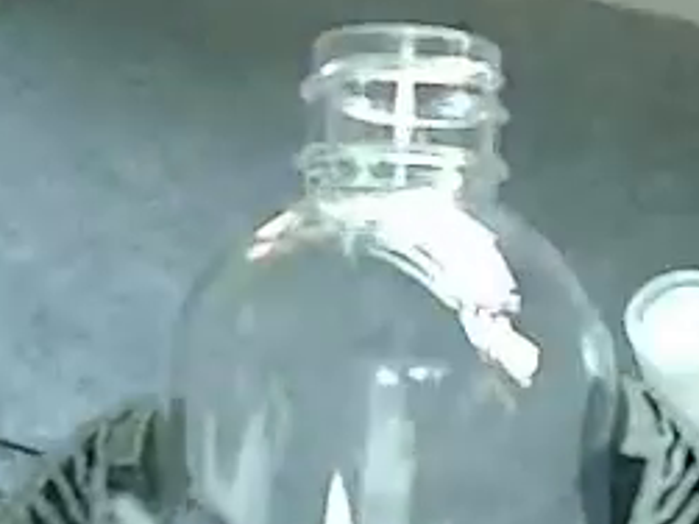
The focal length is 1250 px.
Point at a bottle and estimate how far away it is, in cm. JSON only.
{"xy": [396, 366], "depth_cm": 12.4}
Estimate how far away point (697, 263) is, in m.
0.42
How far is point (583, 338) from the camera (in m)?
0.13
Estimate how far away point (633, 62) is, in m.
0.53
